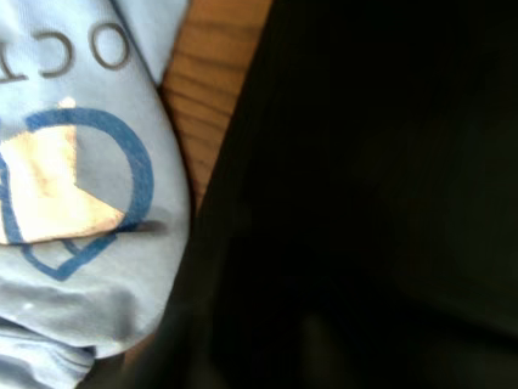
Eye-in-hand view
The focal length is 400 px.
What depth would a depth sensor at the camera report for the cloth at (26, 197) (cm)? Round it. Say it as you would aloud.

Fifteen centimetres.

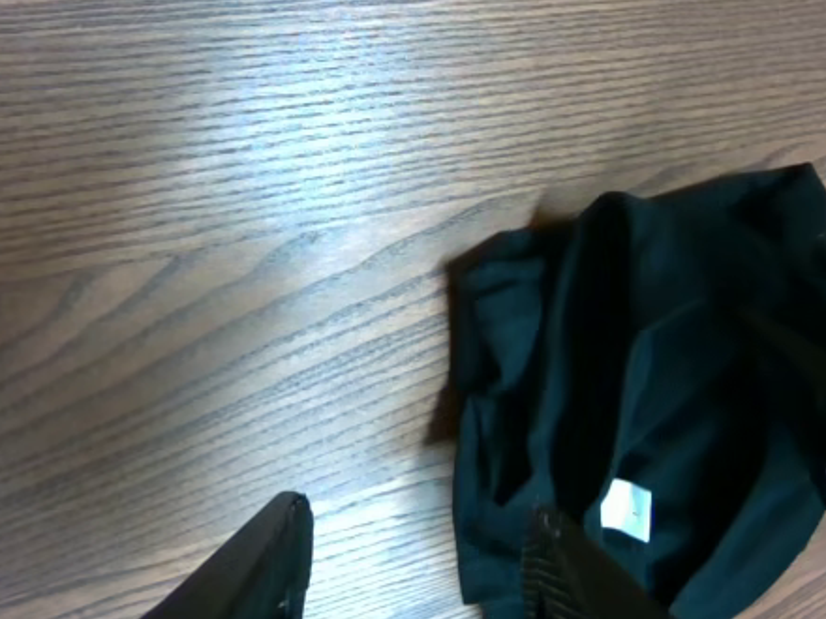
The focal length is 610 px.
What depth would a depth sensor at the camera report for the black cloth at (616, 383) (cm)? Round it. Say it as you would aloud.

Twenty-three centimetres.

